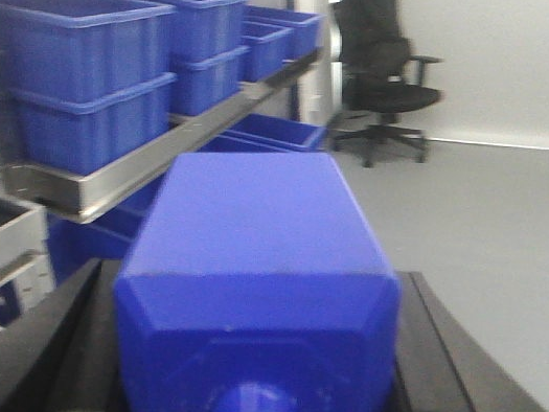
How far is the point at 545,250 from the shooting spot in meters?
2.084

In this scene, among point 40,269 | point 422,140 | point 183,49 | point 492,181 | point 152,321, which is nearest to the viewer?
point 152,321

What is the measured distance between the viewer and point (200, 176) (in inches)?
4.72

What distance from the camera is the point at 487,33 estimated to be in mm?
3154

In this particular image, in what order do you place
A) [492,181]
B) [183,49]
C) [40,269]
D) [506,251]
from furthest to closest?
[492,181] → [506,251] → [183,49] → [40,269]

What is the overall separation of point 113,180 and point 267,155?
1040 mm

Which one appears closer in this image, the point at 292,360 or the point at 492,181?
the point at 292,360

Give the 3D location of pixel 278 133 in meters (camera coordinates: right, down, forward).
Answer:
(0.021, -0.375, 2.643)

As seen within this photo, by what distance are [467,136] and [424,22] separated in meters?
0.776

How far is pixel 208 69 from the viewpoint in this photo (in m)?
1.432

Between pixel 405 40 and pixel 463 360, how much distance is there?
3.300 meters

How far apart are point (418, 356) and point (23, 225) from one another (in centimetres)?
85.4

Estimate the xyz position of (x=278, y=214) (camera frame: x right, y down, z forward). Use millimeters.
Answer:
(1, 2, 100)

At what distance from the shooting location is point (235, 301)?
7.7 cm

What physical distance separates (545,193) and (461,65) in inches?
44.20

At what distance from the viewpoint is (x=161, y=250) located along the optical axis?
8.7 cm

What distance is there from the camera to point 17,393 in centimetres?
6.9

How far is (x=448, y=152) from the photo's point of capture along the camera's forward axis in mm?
3048

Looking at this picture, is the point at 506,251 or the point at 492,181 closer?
the point at 506,251

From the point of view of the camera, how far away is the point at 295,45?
2.203 meters

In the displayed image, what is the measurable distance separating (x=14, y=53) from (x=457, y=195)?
2140mm

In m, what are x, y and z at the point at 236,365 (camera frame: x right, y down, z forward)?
(-0.006, 0.023, 0.076)

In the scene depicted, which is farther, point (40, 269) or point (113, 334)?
point (40, 269)
